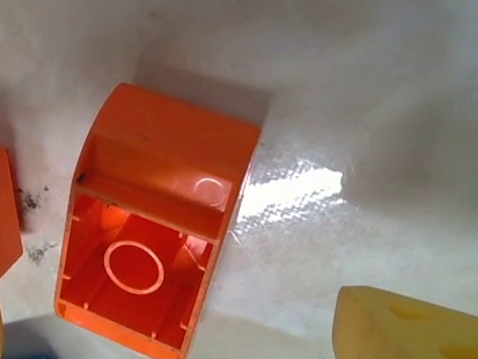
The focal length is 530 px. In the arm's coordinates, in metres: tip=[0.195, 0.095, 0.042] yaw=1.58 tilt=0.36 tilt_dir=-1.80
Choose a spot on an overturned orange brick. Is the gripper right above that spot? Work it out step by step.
Overturned orange brick: at (157, 221)
Spot straight below the gripper: (192, 263)
Error right in the picture ≈ -0.006 m
Error up in the picture ≈ 0.010 m
Picture right, in the arm's axes = (cos(yaw), sin(yaw)) = (cos(1.58), sin(1.58)) = (-0.009, 1.000)
Picture up, in the arm's axes = (-sin(yaw), cos(yaw)) = (-1.000, -0.009)
Move = error right * picture right + error up * picture up = -0.006 * (-0.009, 1.000) + 0.010 * (-1.000, -0.009) = (-0.010, -0.006) m
Goal = tip + move = (0.195, 0.095) + (-0.010, -0.006) = (0.185, 0.089) m
Length of the move = sqrt((-0.010)^2 + (-0.006)^2) = 0.012 m
Lined up (within 0.02 m)? 0.012 < 0.02, so yes
